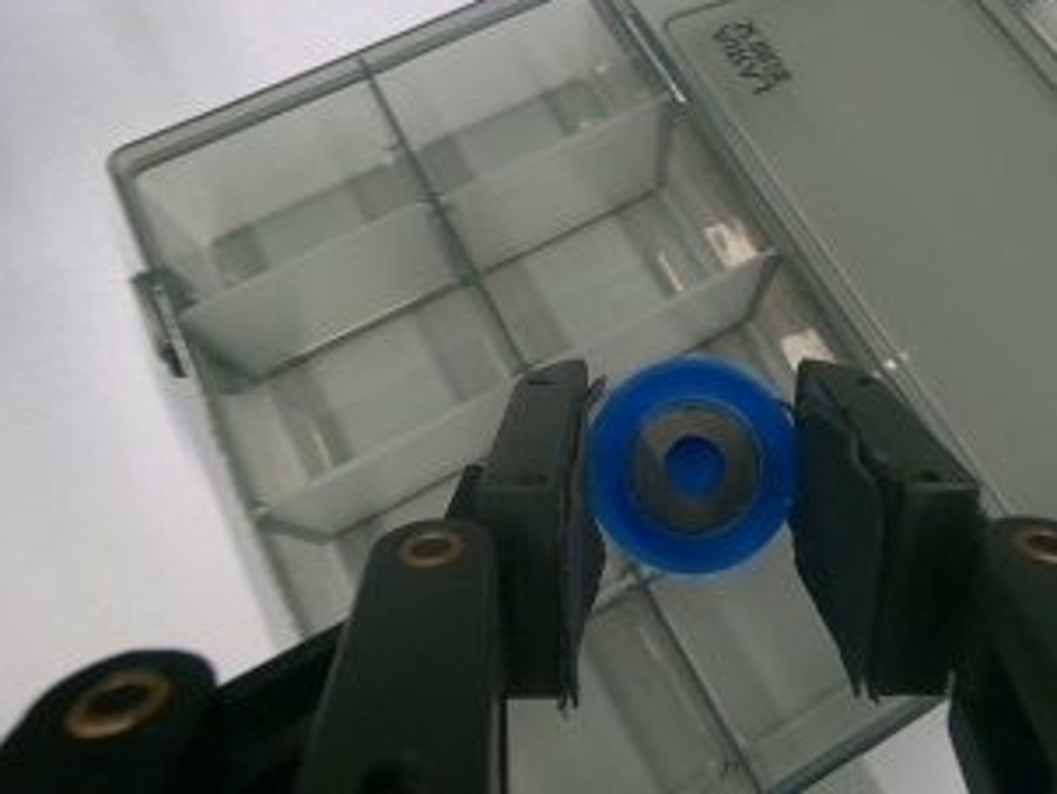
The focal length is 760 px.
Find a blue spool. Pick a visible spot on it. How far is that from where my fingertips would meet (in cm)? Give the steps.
Where the fingertips would meet: at (685, 418), depth ≈ 11.2 cm
Blue spool: at (684, 386), depth ≈ 9.2 cm
Forward = object depth − fingertip depth = 9.2 − 11.2 = -2.0 cm
Right of the fingertips ≈ -0.2 cm
Down from the fingertips ≈ -0.5 cm
Distance = √(forward² + right² + down²) = √((-2.0)² + (-0.2)² + (-0.5)²) = 2.1 cm
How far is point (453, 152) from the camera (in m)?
0.230
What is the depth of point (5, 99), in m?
0.233
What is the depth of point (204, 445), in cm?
20.1
